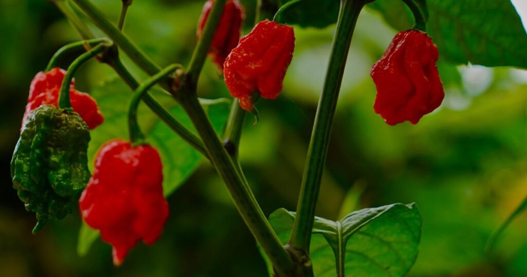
Operator: What's the z-distance of the green plant stem at (236, 186) from the camera?
a: 16 in
b: 8 in
c: 31 in
Robot: a
Operator: Longest visible extent of the red chili pepper at (125, 196)?
a: 6 in
b: 2 in
c: 4 in
Robot: b
Operator: I need to know which is nearer the camera, the broad green leaf at (154, 134) or the red chili pepper at (125, 196).
a: the broad green leaf
b: the red chili pepper
Robot: b
Operator: Roughly how long would you say the drooping pepper at (51, 163) is?
a: 4 in
b: 1 in
c: 2 in
d: 8 in
Robot: c
Operator: How wide must the gripper open to fit around the broad green leaf at (154, 134)?
a: 3 in
b: 16 in
c: 9 in
d: 5 in
Robot: a
